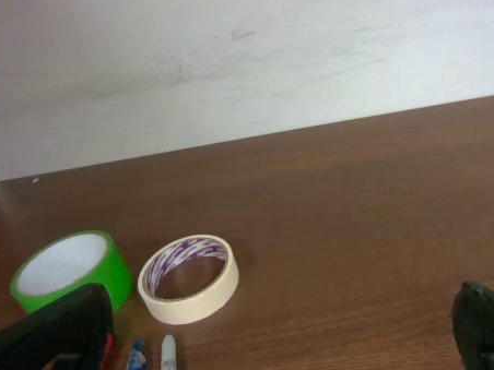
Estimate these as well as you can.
1. When shrinking the frame from the right edge only, which survives the crop longest, the green tape roll at 79,261 or the whitish tape roll at 183,310?
The green tape roll.
2. If the whitish tape roll at 183,310 were pushed sideways until it fit snugly against the green tape roll at 79,261, which way would it travel in the photo, right or left?
Left.
